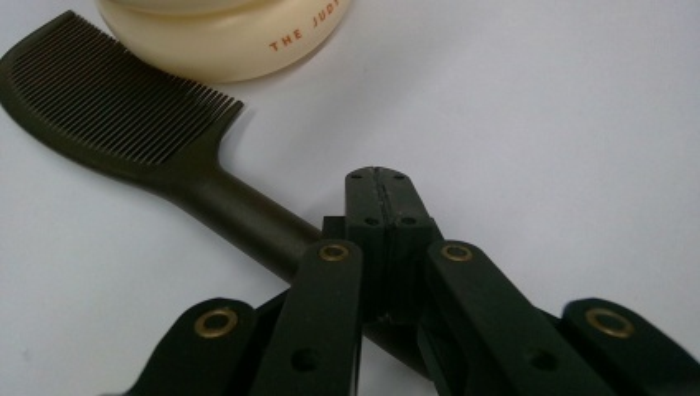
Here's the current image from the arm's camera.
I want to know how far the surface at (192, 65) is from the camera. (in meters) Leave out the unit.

0.122

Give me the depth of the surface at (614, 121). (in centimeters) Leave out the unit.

12.6

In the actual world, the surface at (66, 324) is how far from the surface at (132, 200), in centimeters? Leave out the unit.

4.3

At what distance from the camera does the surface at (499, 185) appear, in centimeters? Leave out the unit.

12.0

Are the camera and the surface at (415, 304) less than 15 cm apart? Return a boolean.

True

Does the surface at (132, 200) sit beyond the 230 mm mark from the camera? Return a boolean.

False

